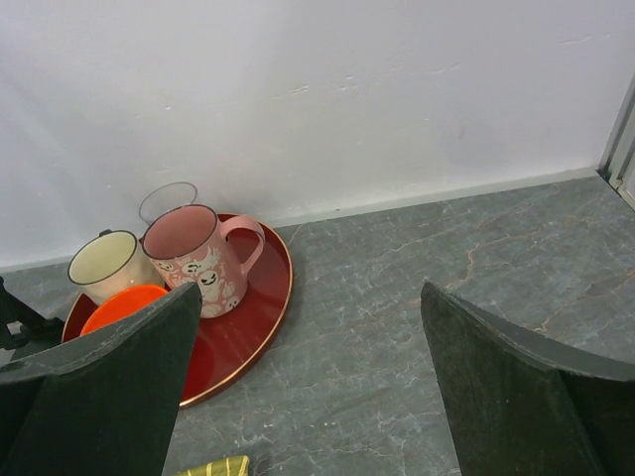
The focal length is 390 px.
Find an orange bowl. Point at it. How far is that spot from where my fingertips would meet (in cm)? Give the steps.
Where the fingertips would meet: pixel (310, 293), depth ≈ 14.9 cm
Orange bowl: pixel (133, 297), depth ≈ 46.2 cm
Forward = object depth − fingertip depth = 46.2 − 14.9 = 31.3 cm
Right of the fingertips ≈ -21.6 cm
Down from the fingertips ≈ 5.0 cm
Straight-line distance = √(forward² + right² + down²) = √(31.3² + (-21.6)² + 5.0²) = 38.4 cm
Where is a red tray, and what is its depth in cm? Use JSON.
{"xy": [232, 341], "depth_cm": 44.9}
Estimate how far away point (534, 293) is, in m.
0.42
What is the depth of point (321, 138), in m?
0.53
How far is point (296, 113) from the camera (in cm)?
50.0
